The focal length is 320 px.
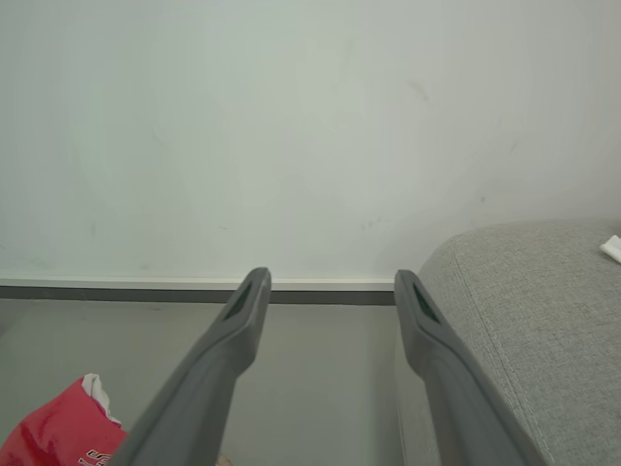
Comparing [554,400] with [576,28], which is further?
[576,28]

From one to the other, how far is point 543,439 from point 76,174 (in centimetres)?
75.9

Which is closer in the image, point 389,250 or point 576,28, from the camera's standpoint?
point 576,28

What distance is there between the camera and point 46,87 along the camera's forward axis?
53.8 cm

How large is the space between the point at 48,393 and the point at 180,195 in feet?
1.425

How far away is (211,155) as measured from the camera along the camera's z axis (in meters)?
0.565

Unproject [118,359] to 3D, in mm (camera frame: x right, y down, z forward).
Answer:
(-379, 250, 628)

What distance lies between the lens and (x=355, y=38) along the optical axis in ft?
1.472

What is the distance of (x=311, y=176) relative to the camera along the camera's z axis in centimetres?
56.1

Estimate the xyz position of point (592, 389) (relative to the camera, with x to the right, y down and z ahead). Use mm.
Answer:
(156, 86, 152)

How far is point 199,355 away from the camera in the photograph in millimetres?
76

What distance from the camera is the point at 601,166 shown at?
1.575 ft

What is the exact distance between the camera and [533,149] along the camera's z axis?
1.590 feet

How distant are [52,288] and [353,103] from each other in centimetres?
80.5

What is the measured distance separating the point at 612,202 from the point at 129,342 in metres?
0.964

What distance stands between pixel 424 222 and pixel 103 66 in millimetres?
577

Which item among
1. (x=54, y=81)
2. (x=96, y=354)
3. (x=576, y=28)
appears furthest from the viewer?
(x=96, y=354)

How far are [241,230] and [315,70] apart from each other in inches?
12.37

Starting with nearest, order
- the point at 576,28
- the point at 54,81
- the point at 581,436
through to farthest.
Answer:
the point at 581,436, the point at 576,28, the point at 54,81

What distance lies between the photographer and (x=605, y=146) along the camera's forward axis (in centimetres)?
46.4

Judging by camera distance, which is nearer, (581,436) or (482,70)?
(581,436)

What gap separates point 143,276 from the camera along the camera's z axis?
28.86 inches

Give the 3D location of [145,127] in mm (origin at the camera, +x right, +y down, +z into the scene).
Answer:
(-271, -173, 554)
